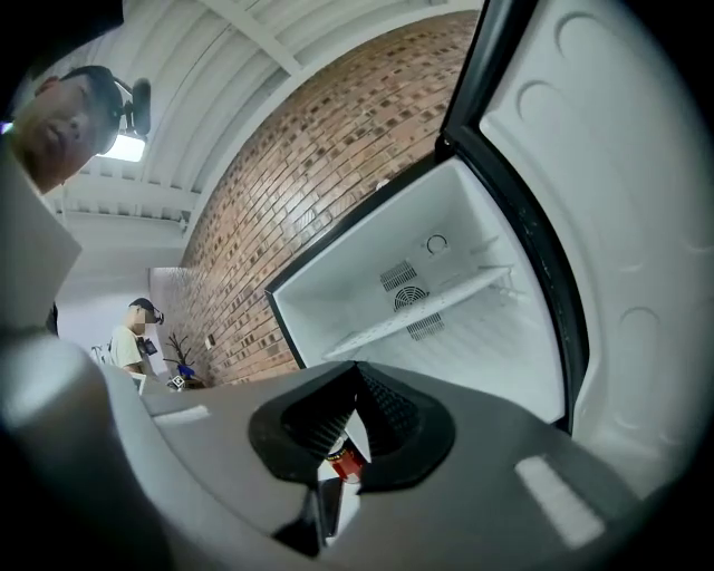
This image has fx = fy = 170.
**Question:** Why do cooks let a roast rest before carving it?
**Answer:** Resting lets the juices settle back into the meat, so less runs out when it is cut.

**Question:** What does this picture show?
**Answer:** A fisheye view from a gripper shows its dark jaws near a red can, with an open, empty fridge or freezer beyond and people off to the left.

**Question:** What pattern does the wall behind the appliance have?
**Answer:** Rows of bricks

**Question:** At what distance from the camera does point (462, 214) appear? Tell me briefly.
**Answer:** I'd say 246mm.

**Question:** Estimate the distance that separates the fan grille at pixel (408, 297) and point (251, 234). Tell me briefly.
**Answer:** 890mm

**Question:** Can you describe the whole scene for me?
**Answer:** A wide, tilted view shows a room with a brick wall and a white ribbed ceiling, where a white-lined cooling appliance stands open with a single shelf inside. A gripper with black jaws fills the foreground, with a red can visible between them. On the left, one person wearing headgear is close to the camera and another in a cap stands farther back.

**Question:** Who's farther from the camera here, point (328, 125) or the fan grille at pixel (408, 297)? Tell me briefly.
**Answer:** That would be point (328, 125).

